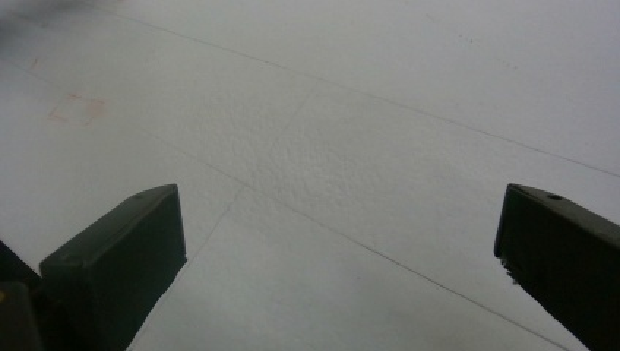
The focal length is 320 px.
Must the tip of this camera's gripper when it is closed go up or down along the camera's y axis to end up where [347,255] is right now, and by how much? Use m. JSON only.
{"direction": "down", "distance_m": 0.036}

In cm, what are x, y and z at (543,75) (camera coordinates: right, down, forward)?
(14.9, -6.4, 20.1)

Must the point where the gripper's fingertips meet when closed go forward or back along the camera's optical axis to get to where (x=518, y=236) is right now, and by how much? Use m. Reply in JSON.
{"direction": "back", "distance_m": 0.028}

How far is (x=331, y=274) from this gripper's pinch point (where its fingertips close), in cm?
7.0

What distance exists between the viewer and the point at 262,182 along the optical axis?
198 mm

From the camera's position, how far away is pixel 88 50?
0.954 feet

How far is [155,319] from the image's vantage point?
0.17 m

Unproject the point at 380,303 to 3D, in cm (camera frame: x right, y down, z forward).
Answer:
(3.5, 6.3, 15.6)

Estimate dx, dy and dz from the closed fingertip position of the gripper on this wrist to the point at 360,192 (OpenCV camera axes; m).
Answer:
(0.021, 0.003, 0.072)

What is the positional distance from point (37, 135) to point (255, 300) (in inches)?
8.93

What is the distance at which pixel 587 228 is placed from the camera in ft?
0.21

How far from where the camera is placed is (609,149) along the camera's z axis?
173 millimetres

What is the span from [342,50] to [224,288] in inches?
7.21

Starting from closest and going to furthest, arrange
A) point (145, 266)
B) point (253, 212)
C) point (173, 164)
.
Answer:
point (145, 266)
point (253, 212)
point (173, 164)

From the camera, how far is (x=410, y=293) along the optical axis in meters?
0.16

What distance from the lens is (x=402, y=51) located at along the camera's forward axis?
0.749 ft

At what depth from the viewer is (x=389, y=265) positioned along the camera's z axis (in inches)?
6.44

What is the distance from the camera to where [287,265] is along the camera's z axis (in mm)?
172

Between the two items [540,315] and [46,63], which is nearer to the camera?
[540,315]

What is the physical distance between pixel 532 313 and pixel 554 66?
156 millimetres

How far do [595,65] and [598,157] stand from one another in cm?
6.9

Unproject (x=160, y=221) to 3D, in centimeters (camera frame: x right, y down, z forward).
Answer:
(-3.6, 1.1, 7.7)

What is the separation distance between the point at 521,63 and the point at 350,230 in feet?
0.53

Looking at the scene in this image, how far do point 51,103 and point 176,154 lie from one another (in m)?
0.14

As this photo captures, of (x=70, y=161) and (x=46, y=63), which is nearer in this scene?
(x=70, y=161)

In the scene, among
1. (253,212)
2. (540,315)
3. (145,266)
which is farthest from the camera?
(253,212)

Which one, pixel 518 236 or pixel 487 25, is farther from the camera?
pixel 487 25
